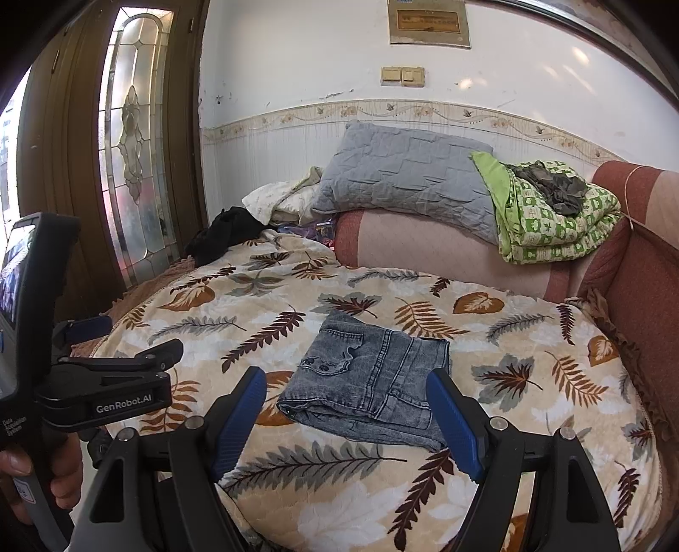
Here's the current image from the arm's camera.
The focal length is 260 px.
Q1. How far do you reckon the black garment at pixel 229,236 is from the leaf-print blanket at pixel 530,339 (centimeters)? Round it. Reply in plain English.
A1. Measured in 3D, the distance from the black garment at pixel 229,236 to the leaf-print blanket at pixel 530,339 is 97 cm.

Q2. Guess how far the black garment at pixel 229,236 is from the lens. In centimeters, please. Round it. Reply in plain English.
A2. Along the camera's viewing axis, the black garment at pixel 229,236 is 86 cm out.

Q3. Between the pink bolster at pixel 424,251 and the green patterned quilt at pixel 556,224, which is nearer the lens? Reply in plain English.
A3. Checking the green patterned quilt at pixel 556,224 against the pink bolster at pixel 424,251, the one with less depth is the green patterned quilt.

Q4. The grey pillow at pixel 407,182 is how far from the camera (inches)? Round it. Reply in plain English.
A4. The z-distance from the camera to the grey pillow at pixel 407,182 is 27 in.

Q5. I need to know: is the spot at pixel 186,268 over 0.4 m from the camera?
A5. Yes.

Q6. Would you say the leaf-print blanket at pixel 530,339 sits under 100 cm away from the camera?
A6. Yes.

